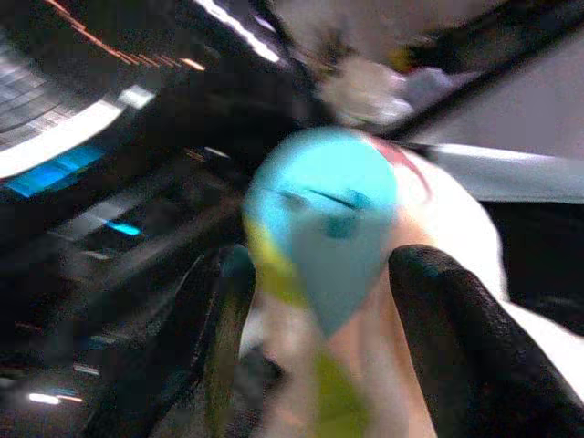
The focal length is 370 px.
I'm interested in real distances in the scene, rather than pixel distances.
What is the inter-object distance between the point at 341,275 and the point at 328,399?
36mm

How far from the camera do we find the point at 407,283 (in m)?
0.094

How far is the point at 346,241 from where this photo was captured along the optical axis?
4.27 inches

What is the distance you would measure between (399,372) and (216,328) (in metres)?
0.056

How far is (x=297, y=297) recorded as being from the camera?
0.111 m

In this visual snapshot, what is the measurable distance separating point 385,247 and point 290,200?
0.031 m

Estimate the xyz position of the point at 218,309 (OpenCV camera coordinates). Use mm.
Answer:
(-15, 17, 71)

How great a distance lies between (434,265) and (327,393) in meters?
0.052

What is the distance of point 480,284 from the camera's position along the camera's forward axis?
2.94 inches

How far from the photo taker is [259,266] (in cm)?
11.3

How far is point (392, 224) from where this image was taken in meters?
0.109

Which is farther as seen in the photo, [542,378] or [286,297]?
[286,297]

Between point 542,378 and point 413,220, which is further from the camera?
point 413,220

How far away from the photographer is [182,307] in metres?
0.070

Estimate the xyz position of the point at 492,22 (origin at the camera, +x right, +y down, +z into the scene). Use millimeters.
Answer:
(482, -480, 904)

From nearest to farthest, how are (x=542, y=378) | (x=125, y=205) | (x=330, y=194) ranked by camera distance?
(x=542, y=378), (x=330, y=194), (x=125, y=205)

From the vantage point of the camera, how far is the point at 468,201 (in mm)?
135

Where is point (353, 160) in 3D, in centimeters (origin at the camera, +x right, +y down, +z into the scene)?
(1.8, -1.8, 11.2)

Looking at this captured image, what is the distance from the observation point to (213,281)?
0.077 m

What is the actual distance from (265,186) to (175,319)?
0.182 feet

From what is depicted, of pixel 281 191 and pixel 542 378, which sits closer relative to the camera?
pixel 542 378

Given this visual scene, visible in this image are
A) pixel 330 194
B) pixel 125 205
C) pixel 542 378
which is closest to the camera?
pixel 542 378

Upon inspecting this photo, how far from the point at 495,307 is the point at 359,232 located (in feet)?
0.149
